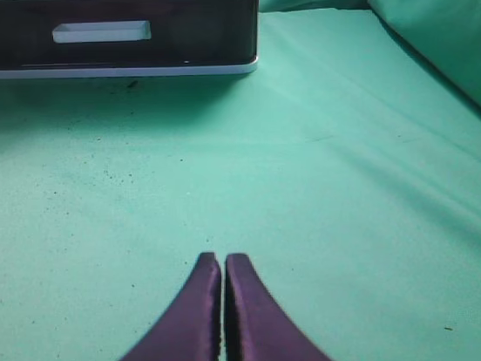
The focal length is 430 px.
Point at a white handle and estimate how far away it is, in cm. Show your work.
Location: (115, 30)
Opposite edges: (52, 33), (150, 30)
Span in pixels = sqrt((150 - 52)^2 + (33 - 30)^2) = 98 px
True span: about 10.3 cm
Depth = focal length * true span / span in pixels = 430 * 10.3 / 98 = 45.2 cm
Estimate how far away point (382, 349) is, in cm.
23.3
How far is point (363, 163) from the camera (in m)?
0.35
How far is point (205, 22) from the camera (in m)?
0.46
